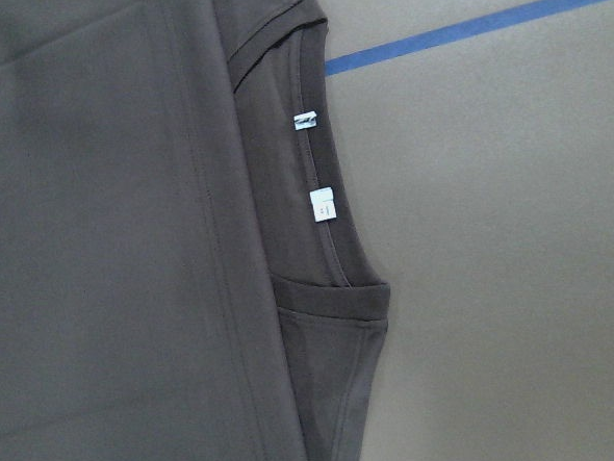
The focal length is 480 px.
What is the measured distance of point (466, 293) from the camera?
0.833ft

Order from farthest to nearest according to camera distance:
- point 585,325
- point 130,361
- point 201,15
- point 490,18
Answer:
point 201,15 > point 130,361 > point 490,18 > point 585,325

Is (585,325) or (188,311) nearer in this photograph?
(585,325)

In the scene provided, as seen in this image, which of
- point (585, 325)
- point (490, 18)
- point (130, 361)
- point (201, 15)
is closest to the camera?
point (585, 325)

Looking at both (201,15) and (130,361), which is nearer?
(130,361)

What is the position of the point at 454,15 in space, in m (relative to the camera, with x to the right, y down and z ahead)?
(0.084, -0.124, 0.277)

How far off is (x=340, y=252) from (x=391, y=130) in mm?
76

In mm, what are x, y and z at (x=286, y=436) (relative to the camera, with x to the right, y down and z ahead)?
(-11, 115, 268)

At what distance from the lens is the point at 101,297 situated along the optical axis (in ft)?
1.038

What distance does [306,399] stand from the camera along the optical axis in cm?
26.9

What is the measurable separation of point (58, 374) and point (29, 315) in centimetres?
4.8

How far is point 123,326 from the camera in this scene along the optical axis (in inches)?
12.13

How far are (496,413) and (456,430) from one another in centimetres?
2.2

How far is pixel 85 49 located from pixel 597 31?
0.332 metres

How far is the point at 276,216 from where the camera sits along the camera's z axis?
28.7 cm

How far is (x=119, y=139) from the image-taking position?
33.0 cm

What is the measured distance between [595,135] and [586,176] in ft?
0.071

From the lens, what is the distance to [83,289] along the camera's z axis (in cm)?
32.1

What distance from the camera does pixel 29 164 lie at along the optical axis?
35.1cm

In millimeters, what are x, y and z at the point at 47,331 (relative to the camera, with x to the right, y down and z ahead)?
(-177, 69, 325)

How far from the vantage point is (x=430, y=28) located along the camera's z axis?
0.280 metres

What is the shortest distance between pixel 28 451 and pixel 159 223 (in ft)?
0.576

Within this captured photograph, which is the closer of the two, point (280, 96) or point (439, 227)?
point (439, 227)
